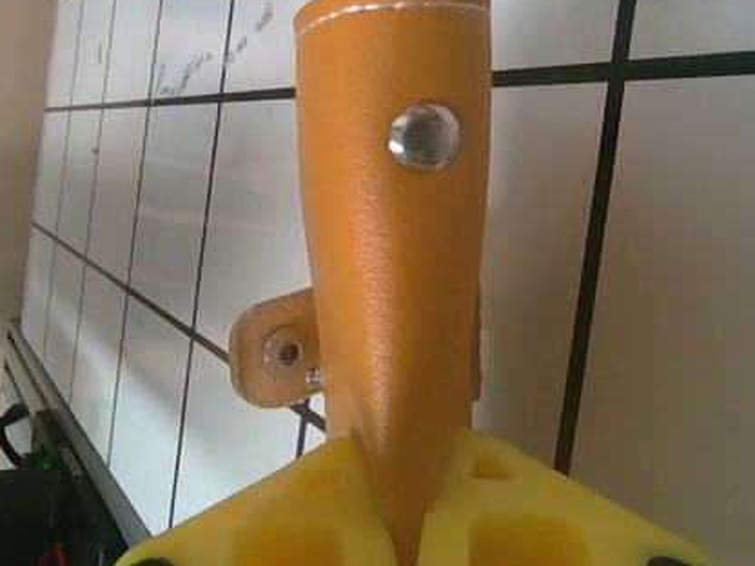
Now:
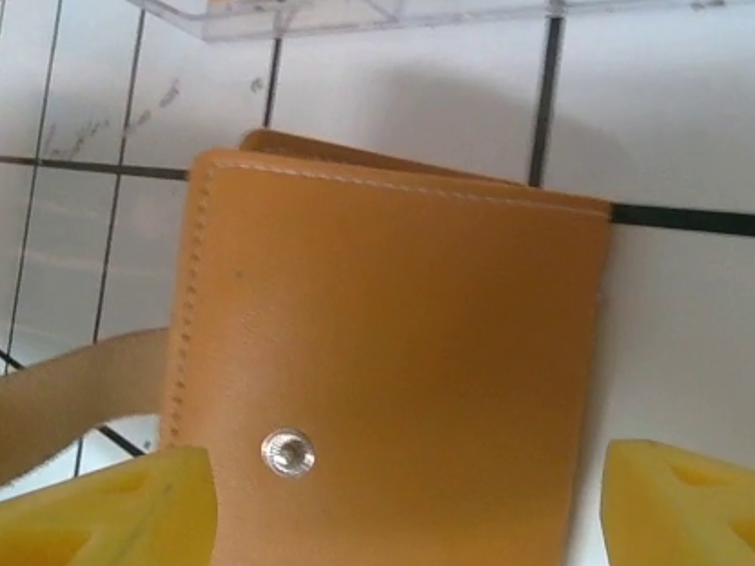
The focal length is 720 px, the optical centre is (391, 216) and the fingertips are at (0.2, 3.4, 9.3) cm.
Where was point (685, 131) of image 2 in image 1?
out of view
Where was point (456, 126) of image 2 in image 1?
[541, 5]
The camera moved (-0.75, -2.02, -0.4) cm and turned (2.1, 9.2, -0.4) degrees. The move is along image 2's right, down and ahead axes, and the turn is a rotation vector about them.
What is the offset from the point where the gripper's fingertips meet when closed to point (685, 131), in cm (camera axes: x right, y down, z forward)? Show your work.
Same point in image 1: out of view, so can't triangulate
Depth ≈ 12.6 cm
Right of the camera = (x − centre x) × depth ÷ focal length = (685 − 391) × 12.6 ÷ 720 = 5.1 cm
Down from the camera = (y − centre y) × depth ÷ focal length = (131 − 216) × 12.6 ÷ 720 = -1.5 cm
From the fingertips = (right, down, depth) − fingertips = (5.1, -1.5, 12.6) − (0.2, 3.4, 9.3) = (4.9, -4.9, 3.3) cm
Between the fingers? no
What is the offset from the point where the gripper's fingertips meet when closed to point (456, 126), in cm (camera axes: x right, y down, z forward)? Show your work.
Same point in image 1: (541, 5)
Lens distortion: small
With the camera's turn undone = (541, 5) rotated by (-2.1, -9.2, 0.4) degrees = (424, 38)
Parallax in y = 38 − 126 = -88 px
Pixels from centre = 38 − 216 = -178 px
Depth = (focal length × move down − pixels from centre × move ahead) ÷ parallax = (720 × (-2.02) − (-178) × (-0.4)) ÷ (-88) = (-1454.4 − 71.2) ÷ (-88) = -1525.6 ÷ (-88) = 17.3 cm
Right of the camera = (x − centre x) × depth ÷ focal length = (456 − 391) × 17.3 ÷ 720 = 1.6 cm
Down from the camera = (y − centre y) × depth ÷ focal length = (126 − 216) × 17.3 ÷ 720 = -2.2 cm
From the fingertips = (right, down, depth) − fingertips = (1.6, -2.2, 17.3) − (0.2, 3.4, 9.3) = (1.4, -5.6, 8.0) cm
Between the fingers? no
